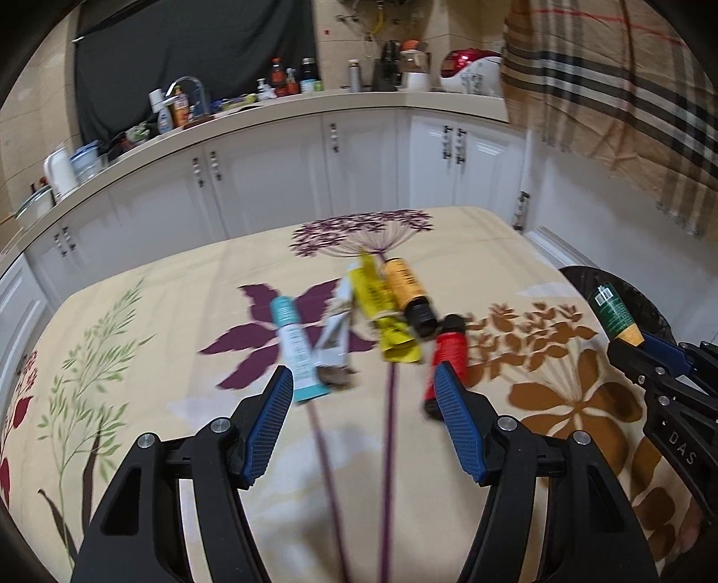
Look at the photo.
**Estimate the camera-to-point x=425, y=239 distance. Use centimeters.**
Maybe 29.3 centimeters.

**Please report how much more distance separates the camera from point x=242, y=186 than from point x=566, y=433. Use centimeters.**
Around 77.4 centimeters deeper.

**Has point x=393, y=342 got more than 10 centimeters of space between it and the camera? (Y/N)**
Y.

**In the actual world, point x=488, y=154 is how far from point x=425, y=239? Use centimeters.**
It's about 56.6 centimeters.

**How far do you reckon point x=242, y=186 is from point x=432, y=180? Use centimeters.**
I get 71.8 centimeters.

